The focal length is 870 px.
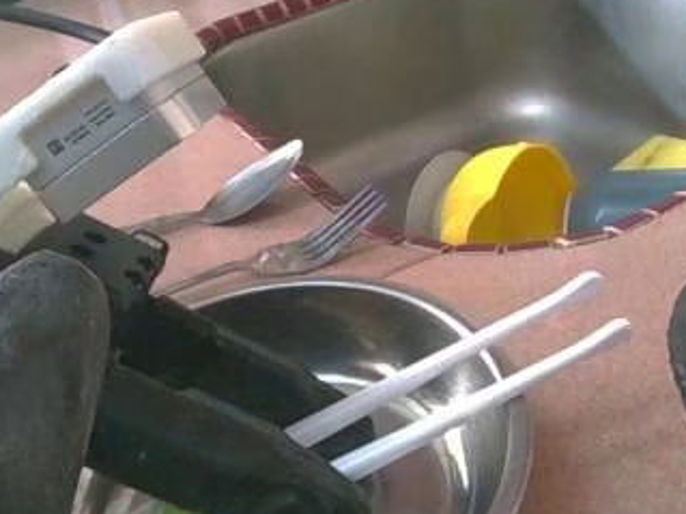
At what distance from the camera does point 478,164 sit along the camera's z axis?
518 mm

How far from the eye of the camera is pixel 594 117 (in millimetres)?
681

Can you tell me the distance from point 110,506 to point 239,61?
1.474ft

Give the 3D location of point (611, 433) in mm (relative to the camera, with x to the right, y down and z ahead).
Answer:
(75, 49, 241)

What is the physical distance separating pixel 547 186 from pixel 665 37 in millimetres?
171

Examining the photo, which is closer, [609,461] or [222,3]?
[609,461]

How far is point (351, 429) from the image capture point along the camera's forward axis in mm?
235

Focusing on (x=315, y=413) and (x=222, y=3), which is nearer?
(x=315, y=413)

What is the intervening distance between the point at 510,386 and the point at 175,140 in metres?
0.106

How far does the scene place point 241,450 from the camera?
0.632ft

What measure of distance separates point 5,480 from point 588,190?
1.579ft

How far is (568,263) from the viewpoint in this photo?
312 mm

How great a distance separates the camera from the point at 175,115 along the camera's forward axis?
17.8 cm

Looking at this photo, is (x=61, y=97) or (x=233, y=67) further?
(x=233, y=67)

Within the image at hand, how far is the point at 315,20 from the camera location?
662 millimetres

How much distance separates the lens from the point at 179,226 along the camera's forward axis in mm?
390

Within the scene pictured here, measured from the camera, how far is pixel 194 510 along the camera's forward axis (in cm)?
19.5

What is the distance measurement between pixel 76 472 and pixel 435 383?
0.166 metres

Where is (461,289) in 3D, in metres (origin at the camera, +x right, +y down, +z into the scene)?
(0.042, 0.011, 0.311)

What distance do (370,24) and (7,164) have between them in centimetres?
54.0

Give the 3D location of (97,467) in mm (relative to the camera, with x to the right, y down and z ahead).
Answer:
(-54, 46, 189)

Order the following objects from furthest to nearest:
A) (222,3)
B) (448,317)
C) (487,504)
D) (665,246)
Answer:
(222,3), (665,246), (448,317), (487,504)

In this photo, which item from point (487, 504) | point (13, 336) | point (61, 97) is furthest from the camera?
point (487, 504)
